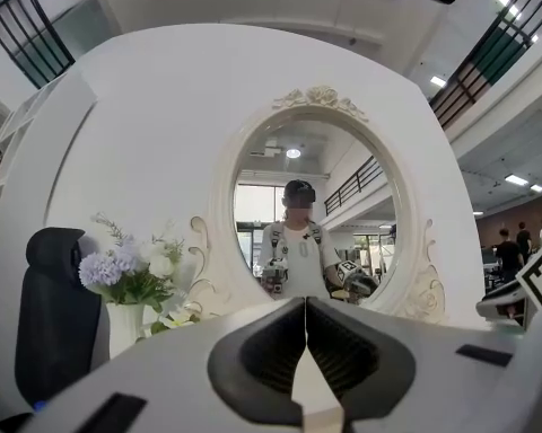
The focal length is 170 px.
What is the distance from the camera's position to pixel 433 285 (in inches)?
12.24

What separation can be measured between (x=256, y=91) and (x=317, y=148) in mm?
266

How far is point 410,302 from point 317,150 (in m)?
0.477

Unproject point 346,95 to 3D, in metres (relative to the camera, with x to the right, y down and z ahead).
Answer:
(0.249, -0.434, 0.486)

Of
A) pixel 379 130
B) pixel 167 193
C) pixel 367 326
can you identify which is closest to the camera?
pixel 367 326

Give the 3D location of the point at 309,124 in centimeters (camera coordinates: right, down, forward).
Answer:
(11.2, -28.4, 47.5)

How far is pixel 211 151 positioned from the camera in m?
0.403

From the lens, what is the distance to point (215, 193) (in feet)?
1.191

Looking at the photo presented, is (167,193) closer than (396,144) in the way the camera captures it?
Yes

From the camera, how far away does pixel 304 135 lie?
46.4 centimetres

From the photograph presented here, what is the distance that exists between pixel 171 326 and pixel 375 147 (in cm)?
63.9

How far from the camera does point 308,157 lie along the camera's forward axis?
44.8 cm

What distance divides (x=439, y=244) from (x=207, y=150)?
2.277 ft

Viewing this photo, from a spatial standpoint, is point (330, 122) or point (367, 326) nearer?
point (367, 326)

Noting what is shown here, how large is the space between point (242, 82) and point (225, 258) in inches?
21.61

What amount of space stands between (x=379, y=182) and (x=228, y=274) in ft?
1.516

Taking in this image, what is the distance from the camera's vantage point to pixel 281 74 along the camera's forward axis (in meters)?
0.502

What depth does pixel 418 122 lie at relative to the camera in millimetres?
501

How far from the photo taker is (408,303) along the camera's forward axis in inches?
11.85

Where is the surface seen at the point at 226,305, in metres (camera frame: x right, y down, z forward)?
(-0.089, 0.169, 0.307)

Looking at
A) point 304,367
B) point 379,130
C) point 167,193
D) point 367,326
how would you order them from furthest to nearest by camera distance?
point 379,130 → point 167,193 → point 304,367 → point 367,326

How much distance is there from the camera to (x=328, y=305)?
91mm

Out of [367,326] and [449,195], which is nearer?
[367,326]
